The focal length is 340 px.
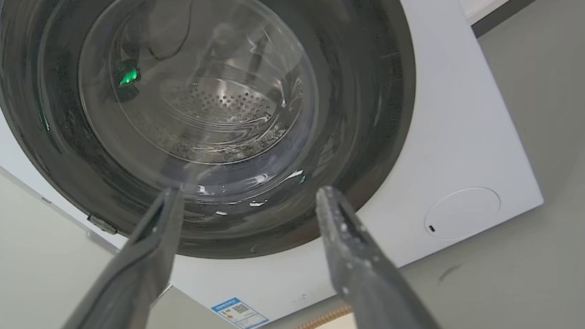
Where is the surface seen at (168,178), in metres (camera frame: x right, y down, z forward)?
(-0.192, 0.020, 0.501)

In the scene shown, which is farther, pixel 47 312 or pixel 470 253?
pixel 47 312

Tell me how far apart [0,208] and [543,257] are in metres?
1.496

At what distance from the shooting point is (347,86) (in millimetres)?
405

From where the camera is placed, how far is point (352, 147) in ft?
1.468

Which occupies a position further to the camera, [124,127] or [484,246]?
[484,246]

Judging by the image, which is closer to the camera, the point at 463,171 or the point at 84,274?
the point at 463,171

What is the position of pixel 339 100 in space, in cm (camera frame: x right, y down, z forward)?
(5.4, -7.6, 41.9)

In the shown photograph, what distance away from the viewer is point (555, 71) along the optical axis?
0.784m

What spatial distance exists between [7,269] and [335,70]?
1235mm

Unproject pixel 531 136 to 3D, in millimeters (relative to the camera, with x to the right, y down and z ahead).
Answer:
(456, -53, 712)

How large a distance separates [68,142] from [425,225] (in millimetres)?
562

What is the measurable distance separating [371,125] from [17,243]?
4.151 feet

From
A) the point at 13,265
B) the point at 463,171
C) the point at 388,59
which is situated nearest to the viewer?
the point at 388,59

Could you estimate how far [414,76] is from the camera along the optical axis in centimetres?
38.0

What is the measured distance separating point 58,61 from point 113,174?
0.167 metres

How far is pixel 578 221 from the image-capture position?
55.8cm

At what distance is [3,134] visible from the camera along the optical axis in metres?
0.414

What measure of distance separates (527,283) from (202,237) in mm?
495

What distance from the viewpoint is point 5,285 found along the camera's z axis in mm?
951

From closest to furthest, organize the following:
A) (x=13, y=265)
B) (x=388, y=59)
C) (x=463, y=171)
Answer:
(x=388, y=59) < (x=463, y=171) < (x=13, y=265)

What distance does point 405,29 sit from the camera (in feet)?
1.146

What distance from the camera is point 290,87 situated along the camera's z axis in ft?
1.470
